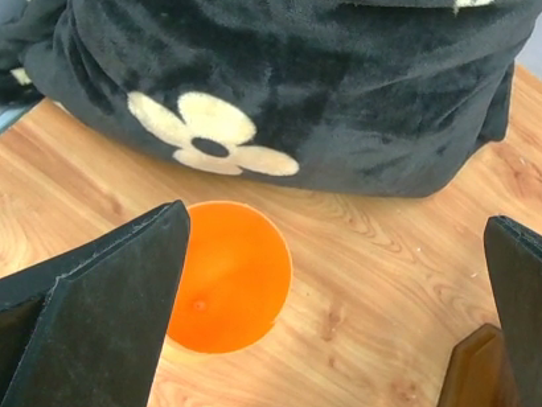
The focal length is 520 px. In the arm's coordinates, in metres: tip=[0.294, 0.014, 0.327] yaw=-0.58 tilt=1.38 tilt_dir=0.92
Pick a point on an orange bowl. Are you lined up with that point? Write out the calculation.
Orange bowl: pixel (238, 267)
Where the gripper would land if lowered vertically: (232, 325)
Offset right in the image ≈ 0.000 m
Offset up in the image ≈ 0.035 m
Image right, in the arm's axes = (cos(yaw), sin(yaw)) = (cos(-0.58), sin(-0.58)) = (0.836, -0.548)
Image up, in the arm's axes = (-sin(yaw), cos(yaw)) = (0.548, 0.836)
Move = offset right × image right + offset up × image up = 0.000 × (0.836, -0.548) + 0.035 × (0.548, 0.836) = (0.019, 0.029) m
Target = tip + move = (0.294, 0.014) + (0.019, 0.029) = (0.313, 0.043) m
Length of the move = √(0.019² + 0.029²) = 0.035 m
Lined up (within 0.02 m)? 0.035 ≥ 0.02, so no
